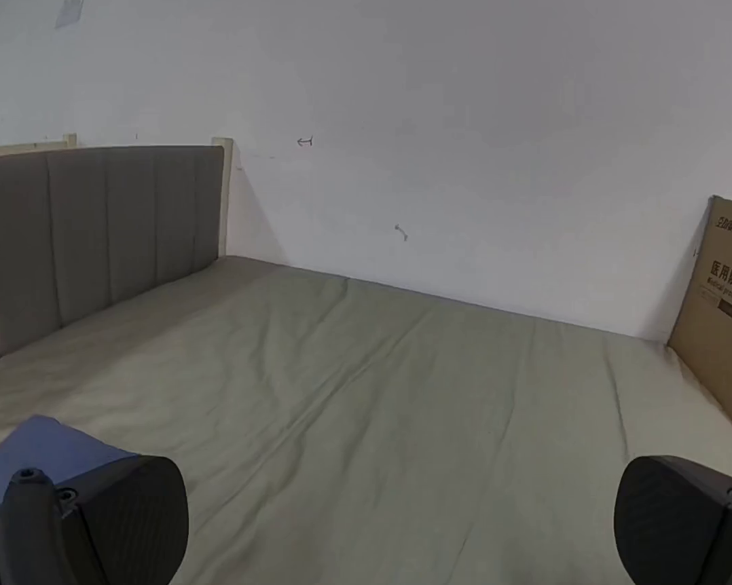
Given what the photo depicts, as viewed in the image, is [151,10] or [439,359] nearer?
[439,359]

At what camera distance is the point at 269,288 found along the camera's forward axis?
101.0cm

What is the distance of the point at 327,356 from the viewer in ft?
2.378

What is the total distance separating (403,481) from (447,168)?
2.774 ft

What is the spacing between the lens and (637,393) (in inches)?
27.09

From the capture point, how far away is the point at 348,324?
2.839 feet

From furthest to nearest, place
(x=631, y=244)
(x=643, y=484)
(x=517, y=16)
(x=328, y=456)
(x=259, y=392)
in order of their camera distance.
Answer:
(x=631, y=244) > (x=517, y=16) > (x=259, y=392) > (x=328, y=456) > (x=643, y=484)

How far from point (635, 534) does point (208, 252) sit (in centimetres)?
123.8

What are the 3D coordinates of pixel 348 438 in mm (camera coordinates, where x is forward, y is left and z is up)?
(520, 28, -205)

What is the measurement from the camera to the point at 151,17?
1.081m

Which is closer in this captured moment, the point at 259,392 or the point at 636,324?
the point at 259,392

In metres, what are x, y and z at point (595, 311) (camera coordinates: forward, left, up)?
(1.037, -0.697, -0.064)

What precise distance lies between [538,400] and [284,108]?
1052 millimetres

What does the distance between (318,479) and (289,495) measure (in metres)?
0.044

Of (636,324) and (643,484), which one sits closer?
(643,484)

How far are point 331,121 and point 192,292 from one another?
0.623m

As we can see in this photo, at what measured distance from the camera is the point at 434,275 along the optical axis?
1134mm

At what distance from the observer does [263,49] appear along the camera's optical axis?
103.9 cm

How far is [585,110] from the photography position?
0.874 metres

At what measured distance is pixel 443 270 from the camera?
112.1cm

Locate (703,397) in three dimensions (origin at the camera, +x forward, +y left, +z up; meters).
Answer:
(0.675, -0.811, -0.267)

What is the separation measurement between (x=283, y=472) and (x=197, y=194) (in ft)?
2.844

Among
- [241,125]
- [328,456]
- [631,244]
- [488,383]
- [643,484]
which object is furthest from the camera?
[241,125]
